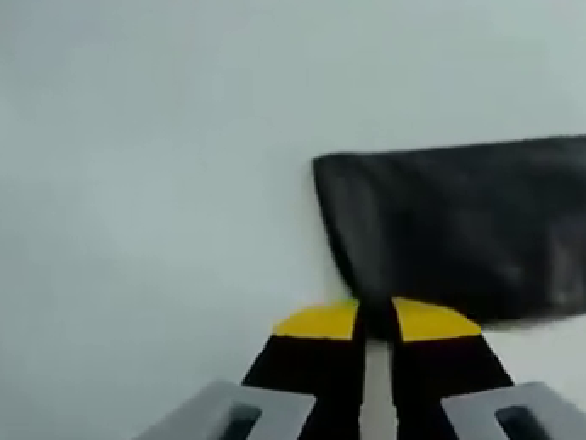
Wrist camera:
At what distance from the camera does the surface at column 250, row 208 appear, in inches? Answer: 6.4 inches
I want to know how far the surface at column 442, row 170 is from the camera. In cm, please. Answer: 16.5 centimetres
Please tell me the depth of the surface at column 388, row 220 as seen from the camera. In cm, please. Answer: 15.3 centimetres
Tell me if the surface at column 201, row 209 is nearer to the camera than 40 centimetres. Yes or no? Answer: yes
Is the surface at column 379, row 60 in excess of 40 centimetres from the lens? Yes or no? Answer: no
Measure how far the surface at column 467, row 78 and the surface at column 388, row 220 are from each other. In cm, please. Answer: 12.6 centimetres
